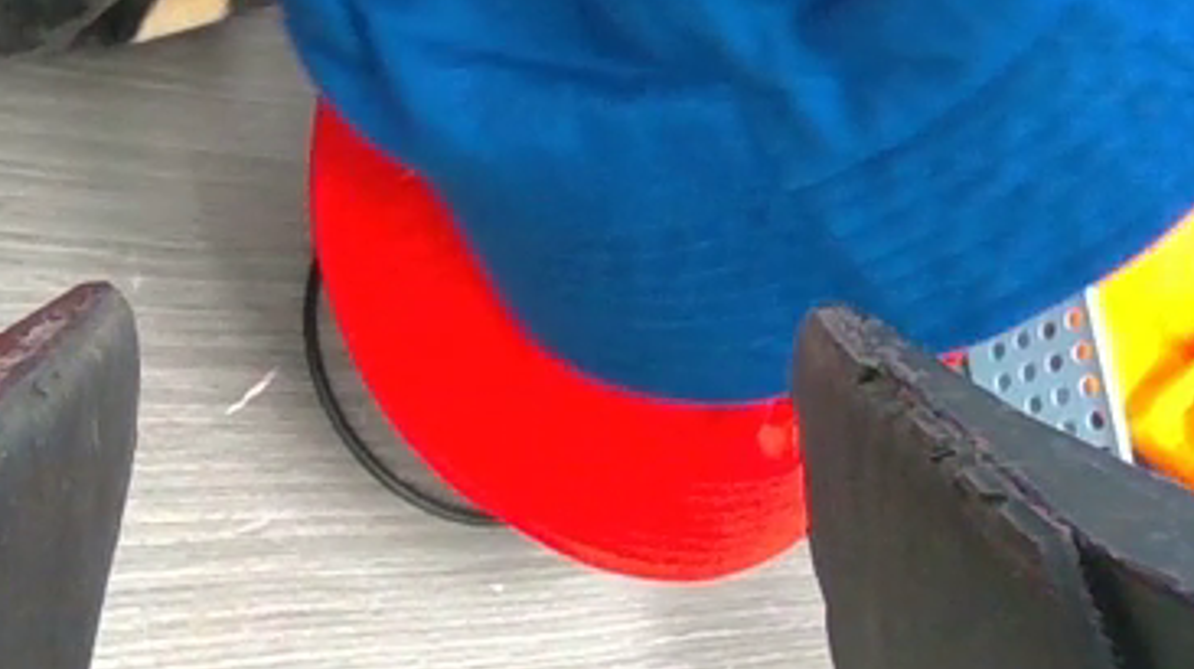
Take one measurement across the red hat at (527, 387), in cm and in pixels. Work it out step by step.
Real size ≈ 17.8 cm
Opposite edges: (316, 253), (784, 551)
Size in the image = sqrt((784 - 316)^2 + (551 - 253)^2) = 555 px
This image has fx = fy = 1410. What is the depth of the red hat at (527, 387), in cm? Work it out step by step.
Distance from the camera = focal length * real size / size in the image = 1410 * 17.8 / 555 = 45.2 cm
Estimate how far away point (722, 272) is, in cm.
30.5
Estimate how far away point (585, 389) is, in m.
0.411
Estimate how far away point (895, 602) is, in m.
0.111
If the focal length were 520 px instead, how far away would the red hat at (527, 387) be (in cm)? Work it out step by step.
Distance from the camera = focal length * real size / size in the image = 520 * 17.8 / 555 = 16.7 cm
